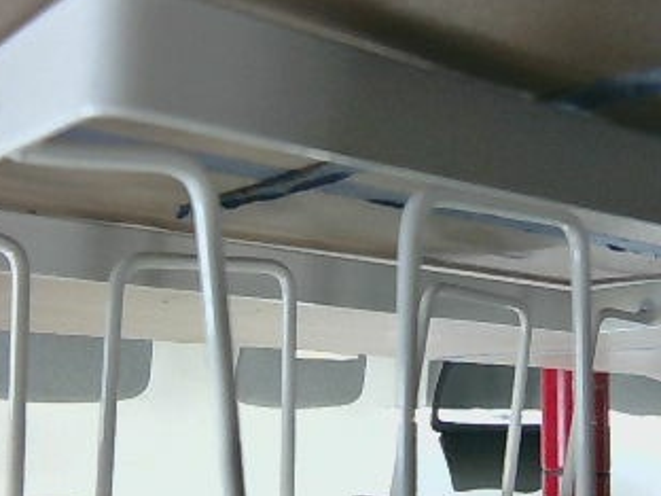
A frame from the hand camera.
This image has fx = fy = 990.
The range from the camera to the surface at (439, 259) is 27.8 centimetres.
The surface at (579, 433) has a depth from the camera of 17.4 centimetres.
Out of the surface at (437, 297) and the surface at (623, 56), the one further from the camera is the surface at (437, 297).
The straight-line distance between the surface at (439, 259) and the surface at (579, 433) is 10.8 centimetres.
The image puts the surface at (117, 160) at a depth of 12.5 centimetres.
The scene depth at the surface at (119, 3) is 9.9 centimetres.
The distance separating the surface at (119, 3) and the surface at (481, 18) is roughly 3.9 centimetres.
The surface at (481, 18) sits 10.9 centimetres from the camera.
